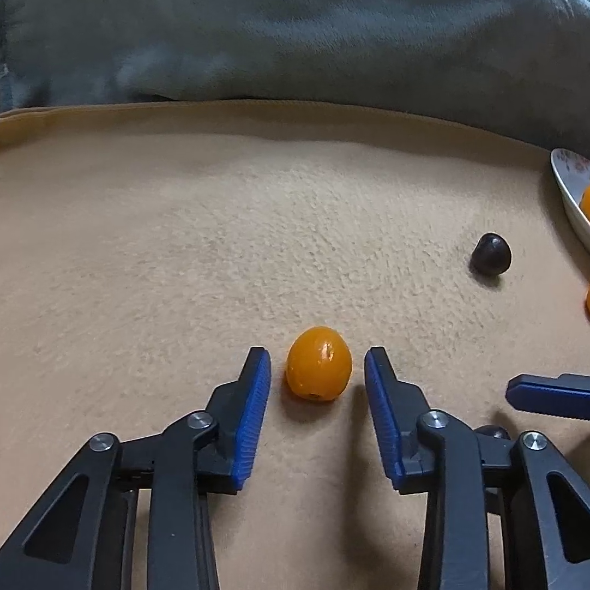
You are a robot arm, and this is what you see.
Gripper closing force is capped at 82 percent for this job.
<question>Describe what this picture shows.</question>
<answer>A dark gripper with blue-lined fingers is open around a small orange fruit on a tan surface, with a dark round item and the edge of a white dish to the right.</answer>
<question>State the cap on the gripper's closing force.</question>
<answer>The closing force is capped at 82 percent.</answer>
<question>Let me know whether the small orange fruit at column 318, row 363 exceeds 1 cm in width.</question>
<answer>Yep.</answer>
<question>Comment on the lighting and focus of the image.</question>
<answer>Soft indoor lighting, fairly clear focus</answer>
<question>Who is nearer to the camera, the small orange fruit at column 318, row 363 or the white plate at column 569, row 180?</question>
<answer>small orange fruit</answer>
